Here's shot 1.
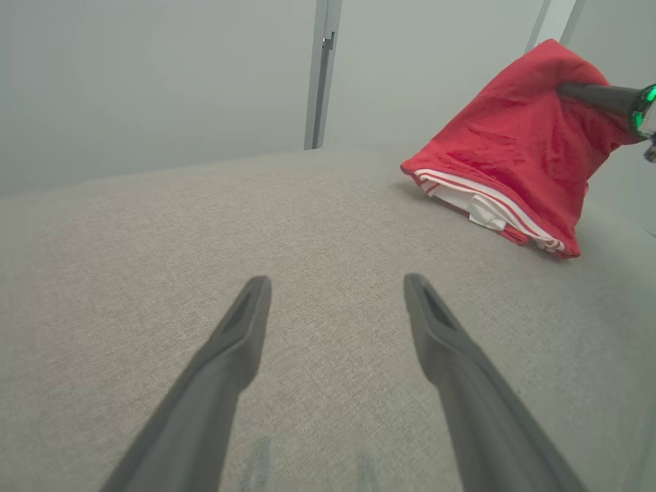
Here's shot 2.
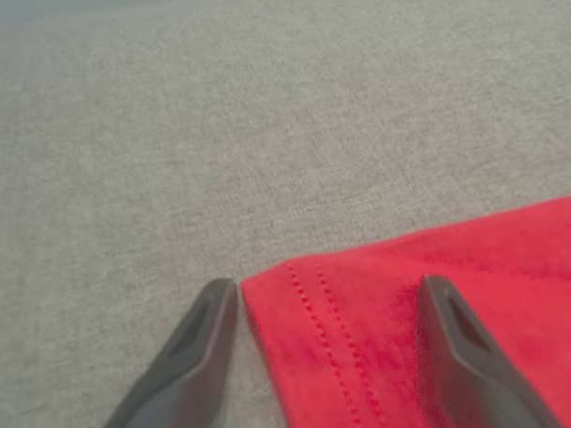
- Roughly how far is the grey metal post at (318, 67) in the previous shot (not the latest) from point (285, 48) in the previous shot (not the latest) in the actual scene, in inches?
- about 4 inches
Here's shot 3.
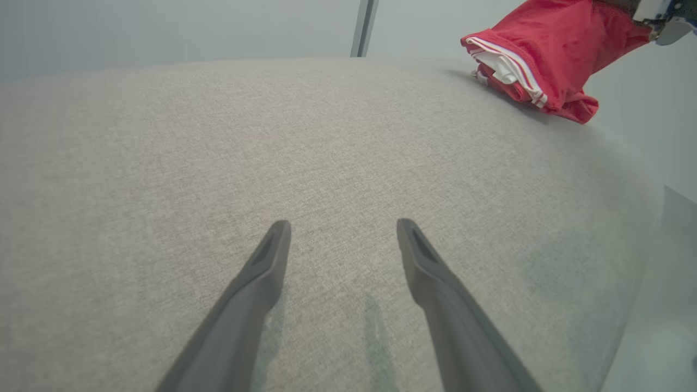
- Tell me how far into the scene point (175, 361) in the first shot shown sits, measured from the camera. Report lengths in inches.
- about 7 inches
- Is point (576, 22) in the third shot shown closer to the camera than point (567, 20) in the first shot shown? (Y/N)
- Y
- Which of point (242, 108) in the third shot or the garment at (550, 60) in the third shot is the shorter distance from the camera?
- point (242, 108) in the third shot
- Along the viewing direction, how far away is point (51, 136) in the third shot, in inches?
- about 7 inches
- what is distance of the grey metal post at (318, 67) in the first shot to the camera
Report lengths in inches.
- about 29 inches
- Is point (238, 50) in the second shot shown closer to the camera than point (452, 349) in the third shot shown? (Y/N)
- N
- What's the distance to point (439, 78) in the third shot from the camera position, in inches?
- about 16 inches
